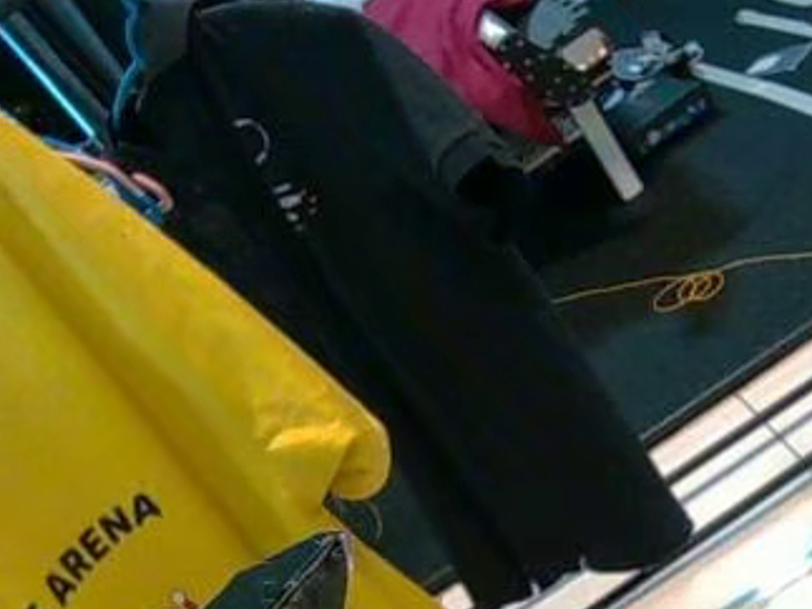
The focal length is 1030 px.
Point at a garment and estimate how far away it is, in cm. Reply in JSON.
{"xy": [330, 177], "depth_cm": 78.0}
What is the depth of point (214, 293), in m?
0.42
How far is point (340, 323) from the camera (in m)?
0.89
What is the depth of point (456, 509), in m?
0.99
